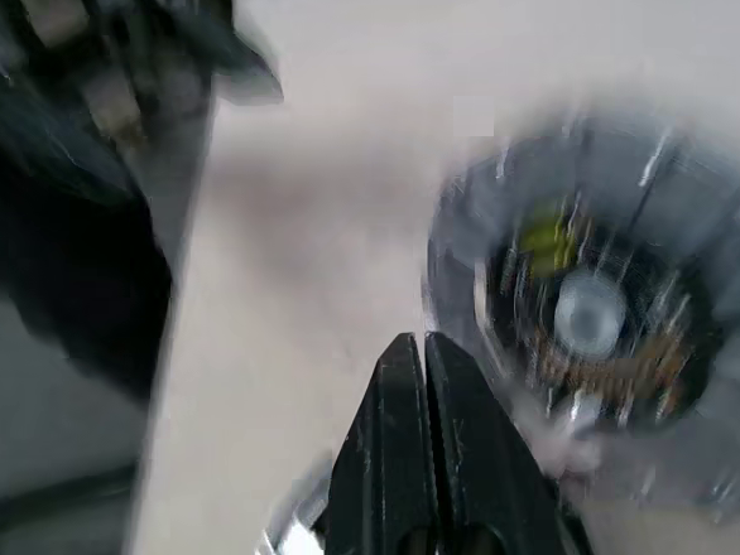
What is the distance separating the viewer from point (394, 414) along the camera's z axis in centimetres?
7.2

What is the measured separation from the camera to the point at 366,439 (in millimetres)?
69

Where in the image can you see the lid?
[599, 315]

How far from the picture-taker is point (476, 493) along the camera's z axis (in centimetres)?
6.1

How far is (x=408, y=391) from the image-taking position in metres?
0.08

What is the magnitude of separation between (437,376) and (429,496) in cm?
2.3

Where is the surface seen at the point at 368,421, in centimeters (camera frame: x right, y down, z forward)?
(0.0, 2.1, 7.2)

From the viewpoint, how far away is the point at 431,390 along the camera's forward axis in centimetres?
7.9

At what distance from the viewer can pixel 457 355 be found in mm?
88

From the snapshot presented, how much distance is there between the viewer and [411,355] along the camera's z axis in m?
0.09

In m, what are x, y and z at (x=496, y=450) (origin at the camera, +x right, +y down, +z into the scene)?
(0.017, 0.023, 0.067)

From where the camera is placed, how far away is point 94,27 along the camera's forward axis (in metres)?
0.15
